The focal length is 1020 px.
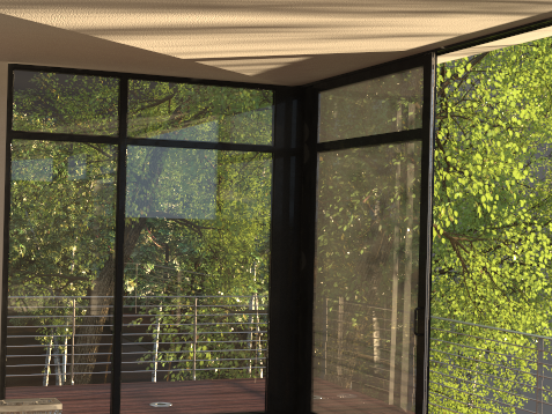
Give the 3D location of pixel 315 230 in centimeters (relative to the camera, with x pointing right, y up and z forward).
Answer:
(28, -17, 738)

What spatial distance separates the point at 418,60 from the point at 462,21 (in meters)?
1.44

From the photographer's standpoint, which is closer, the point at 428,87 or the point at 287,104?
the point at 428,87

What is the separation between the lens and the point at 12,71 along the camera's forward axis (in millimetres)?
6879

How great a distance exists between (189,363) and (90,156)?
1634 millimetres

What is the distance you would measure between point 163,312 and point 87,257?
0.68 metres

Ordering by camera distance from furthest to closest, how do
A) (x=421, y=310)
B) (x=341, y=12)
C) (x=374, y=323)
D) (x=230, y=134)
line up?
1. (x=230, y=134)
2. (x=374, y=323)
3. (x=421, y=310)
4. (x=341, y=12)

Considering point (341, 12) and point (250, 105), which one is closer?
point (341, 12)

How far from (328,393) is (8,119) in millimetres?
2868

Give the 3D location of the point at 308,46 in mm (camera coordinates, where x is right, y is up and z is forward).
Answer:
(159, 778, 4968)

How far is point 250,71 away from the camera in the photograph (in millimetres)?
5954

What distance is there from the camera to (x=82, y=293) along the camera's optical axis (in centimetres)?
706

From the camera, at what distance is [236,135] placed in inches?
295

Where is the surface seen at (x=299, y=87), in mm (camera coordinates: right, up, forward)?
(175, 898, 7673)

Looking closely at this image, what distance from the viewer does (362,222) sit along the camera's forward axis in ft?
22.0

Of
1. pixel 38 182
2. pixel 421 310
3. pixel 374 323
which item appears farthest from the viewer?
pixel 38 182

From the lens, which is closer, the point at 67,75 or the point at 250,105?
the point at 67,75

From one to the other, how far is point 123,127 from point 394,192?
6.70ft

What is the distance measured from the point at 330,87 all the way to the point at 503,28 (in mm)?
2178

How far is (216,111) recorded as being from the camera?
7.43 meters

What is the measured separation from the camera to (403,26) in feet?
14.9

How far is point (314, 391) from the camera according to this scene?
7.32m

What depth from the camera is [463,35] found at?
5284mm
